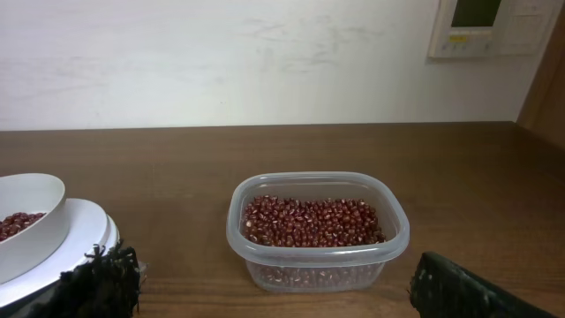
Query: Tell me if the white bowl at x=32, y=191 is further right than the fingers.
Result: no
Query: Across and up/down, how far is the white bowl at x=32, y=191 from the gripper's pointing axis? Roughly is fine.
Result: left: 10 inches, then down: 3 inches
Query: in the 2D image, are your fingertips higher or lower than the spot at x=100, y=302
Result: higher
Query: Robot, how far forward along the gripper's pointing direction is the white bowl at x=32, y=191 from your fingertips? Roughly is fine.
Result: 7 inches
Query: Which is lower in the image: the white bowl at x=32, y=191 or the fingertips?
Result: the fingertips
